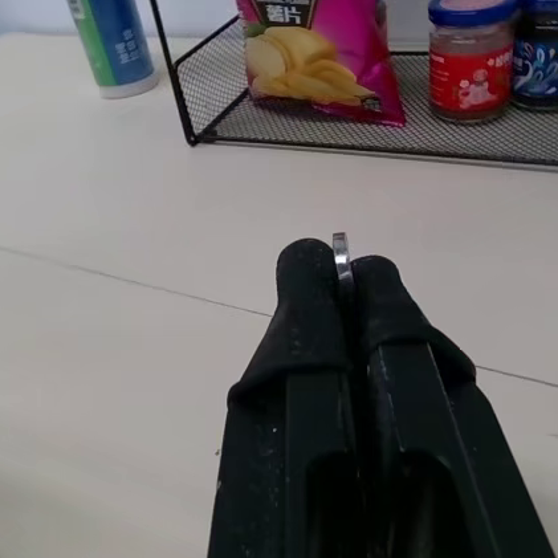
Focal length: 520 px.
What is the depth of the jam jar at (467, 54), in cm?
34.2
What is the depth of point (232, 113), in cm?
44.6
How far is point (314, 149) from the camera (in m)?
0.383
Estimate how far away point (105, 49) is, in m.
0.481
